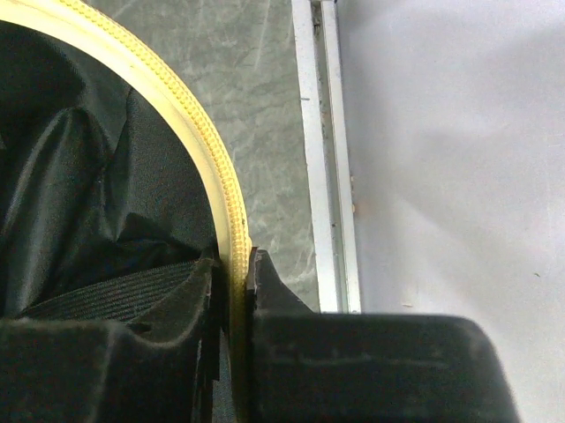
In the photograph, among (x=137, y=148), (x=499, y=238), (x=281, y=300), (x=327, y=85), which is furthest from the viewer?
(x=327, y=85)

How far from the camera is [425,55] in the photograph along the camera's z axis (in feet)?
0.74

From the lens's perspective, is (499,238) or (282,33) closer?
(499,238)

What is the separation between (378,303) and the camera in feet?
0.91

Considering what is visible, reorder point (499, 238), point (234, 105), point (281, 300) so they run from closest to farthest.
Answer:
point (281, 300), point (499, 238), point (234, 105)

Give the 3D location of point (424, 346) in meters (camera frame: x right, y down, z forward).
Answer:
(0.012, 0.011, 0.033)

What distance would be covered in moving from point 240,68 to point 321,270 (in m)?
0.14

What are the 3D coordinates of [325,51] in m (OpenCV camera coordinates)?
(0.029, -0.108, 0.260)

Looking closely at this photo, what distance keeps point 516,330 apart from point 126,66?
0.683 feet

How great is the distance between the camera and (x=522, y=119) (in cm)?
18.0

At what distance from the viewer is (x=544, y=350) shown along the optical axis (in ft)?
0.60

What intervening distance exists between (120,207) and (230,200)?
6.0 centimetres

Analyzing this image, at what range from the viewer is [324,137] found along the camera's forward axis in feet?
0.86

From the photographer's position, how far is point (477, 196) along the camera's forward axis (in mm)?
207

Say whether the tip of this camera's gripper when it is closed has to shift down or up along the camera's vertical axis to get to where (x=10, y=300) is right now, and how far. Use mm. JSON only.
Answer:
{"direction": "down", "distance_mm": 20}

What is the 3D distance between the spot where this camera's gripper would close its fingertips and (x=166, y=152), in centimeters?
5.1

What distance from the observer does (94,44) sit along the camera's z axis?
0.11 m

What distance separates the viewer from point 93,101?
6.00 inches

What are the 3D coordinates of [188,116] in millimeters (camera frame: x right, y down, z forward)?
(-29, -29, 116)

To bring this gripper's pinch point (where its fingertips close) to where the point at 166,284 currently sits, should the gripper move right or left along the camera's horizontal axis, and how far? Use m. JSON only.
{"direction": "left", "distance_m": 0.030}

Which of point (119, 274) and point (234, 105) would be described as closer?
point (119, 274)

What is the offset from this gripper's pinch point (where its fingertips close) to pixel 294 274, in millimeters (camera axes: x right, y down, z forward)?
(22, 21, 88)

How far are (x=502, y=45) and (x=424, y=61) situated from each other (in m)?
0.05

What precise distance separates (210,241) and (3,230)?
9.4cm

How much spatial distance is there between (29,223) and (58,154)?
3.2cm

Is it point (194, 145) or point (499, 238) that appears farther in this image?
point (499, 238)

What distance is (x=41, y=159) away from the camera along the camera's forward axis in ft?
0.51
